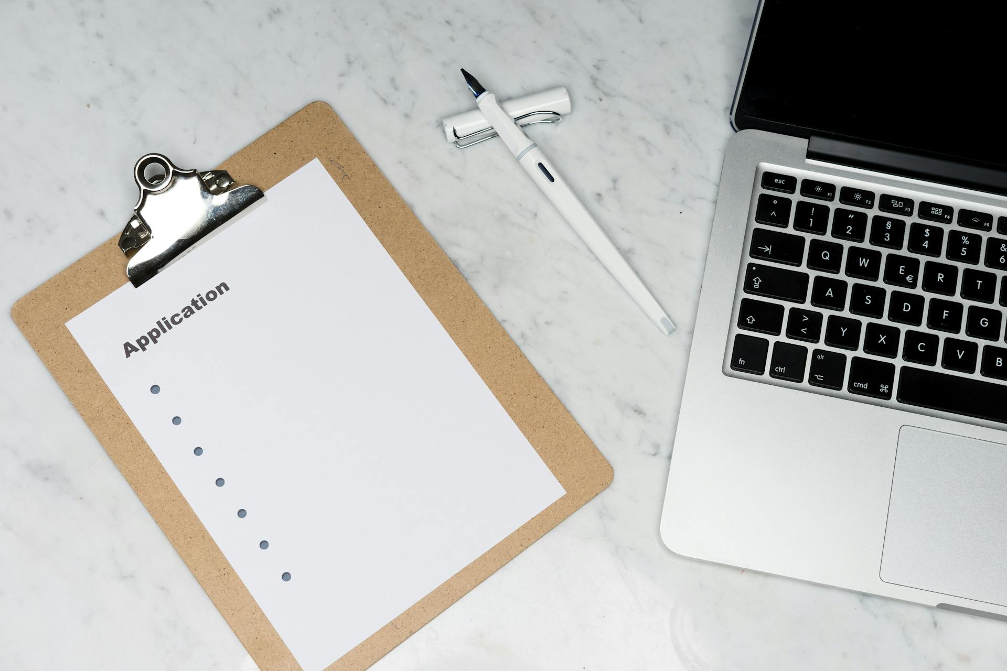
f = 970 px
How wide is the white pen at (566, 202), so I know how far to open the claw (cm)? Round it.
It measures about 1cm.
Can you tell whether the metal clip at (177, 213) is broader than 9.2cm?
no
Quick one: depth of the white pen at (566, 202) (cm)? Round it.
About 48cm.
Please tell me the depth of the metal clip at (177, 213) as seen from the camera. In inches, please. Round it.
Roughly 19in.
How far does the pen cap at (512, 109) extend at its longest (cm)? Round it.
Looks like 7cm.
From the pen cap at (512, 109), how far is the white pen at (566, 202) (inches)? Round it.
Close to 2in.
